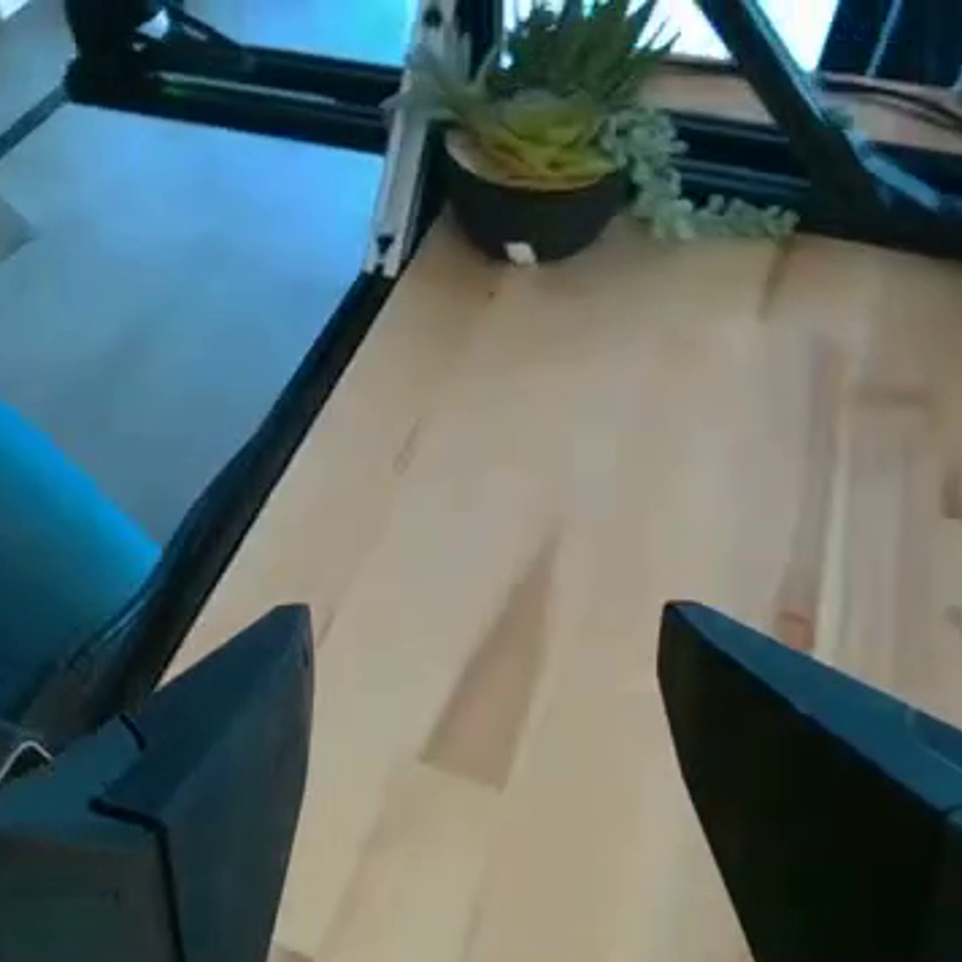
Robot self-check: advance 790mm in gripper direction; still short of the potted plant at <549, 122>? No.
By how much, and which way, is the potted plant at <549, 122> off to the side of the gripper? Reply in plain English. It's 52mm right.
